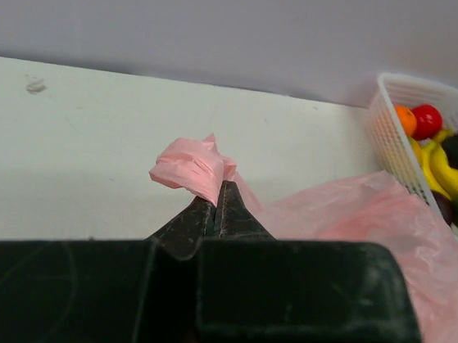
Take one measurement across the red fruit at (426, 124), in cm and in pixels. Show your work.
True span ≈ 7.2 cm
Opposite edges: (426, 104), (427, 137)
Span in pixels = √((427 − 426)² + (137 − 104)²) = 33 px
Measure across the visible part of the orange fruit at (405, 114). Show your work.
True span ≈ 5.9 cm
Opposite edges: (402, 105), (413, 133)
Span in pixels = √((413 − 402)² + (133 − 105)²) = 30 px
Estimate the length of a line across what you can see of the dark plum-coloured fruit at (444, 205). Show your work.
True span ≈ 5.3 cm
Opposite edges: (439, 192), (452, 221)
Span in pixels = √((452 − 439)² + (221 − 192)²) = 32 px
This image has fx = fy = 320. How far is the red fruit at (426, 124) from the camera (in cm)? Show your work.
Depth = focal length × true span / span in pixels = 320 × 7.2 / 33 = 69.8 cm
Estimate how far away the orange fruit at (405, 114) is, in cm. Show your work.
Depth = focal length × true span / span in pixels = 320 × 5.9 / 30 = 62.9 cm
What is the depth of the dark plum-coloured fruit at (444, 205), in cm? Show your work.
Depth = focal length × true span / span in pixels = 320 × 5.3 / 32 = 53.0 cm
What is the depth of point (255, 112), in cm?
60.6
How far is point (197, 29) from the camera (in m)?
0.505
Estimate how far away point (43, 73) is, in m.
0.498
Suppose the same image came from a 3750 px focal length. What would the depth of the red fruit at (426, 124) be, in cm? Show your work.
Depth = focal length × true span / span in pixels = 3750 × 7.2 / 33 = 818.2 cm
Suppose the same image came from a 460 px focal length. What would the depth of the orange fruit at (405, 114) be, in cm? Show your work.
Depth = focal length × true span / span in pixels = 460 × 5.9 / 30 = 90.5 cm
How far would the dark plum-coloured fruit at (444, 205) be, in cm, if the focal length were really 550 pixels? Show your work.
Depth = focal length × true span / span in pixels = 550 × 5.3 / 32 = 91.1 cm
